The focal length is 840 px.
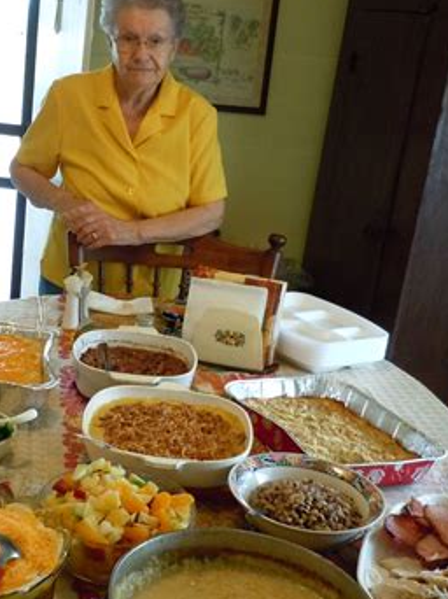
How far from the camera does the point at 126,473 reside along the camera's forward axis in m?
1.12

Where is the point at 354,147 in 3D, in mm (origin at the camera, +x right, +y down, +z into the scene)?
(482, -564, 3178)

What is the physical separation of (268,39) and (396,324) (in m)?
1.25

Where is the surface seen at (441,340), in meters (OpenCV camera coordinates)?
(0.74, 0.14, 2.92)

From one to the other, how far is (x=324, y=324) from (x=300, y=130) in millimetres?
1717

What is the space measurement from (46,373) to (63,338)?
0.31 meters

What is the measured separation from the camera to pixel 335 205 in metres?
3.30

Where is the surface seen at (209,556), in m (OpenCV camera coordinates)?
(-0.02, 0.29, 0.96)

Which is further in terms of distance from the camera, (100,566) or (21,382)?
(21,382)

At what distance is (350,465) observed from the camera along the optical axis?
50.3 inches

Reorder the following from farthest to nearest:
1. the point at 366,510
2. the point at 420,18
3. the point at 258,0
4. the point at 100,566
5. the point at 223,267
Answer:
the point at 258,0 → the point at 420,18 → the point at 223,267 → the point at 366,510 → the point at 100,566

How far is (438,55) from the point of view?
105 inches

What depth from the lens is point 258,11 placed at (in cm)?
326

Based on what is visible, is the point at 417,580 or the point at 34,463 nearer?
the point at 417,580

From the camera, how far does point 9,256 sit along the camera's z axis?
4.00 m

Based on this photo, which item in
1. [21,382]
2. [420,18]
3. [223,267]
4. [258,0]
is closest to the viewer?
[21,382]

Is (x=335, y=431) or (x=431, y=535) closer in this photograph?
(x=431, y=535)

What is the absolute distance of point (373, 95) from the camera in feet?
10.0

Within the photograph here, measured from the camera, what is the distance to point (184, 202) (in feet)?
7.76

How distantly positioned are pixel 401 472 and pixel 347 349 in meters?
0.50

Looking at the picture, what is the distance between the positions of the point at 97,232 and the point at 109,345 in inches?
21.3

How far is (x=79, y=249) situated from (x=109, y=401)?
2.79 feet

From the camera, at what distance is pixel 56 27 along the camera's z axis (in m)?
3.11
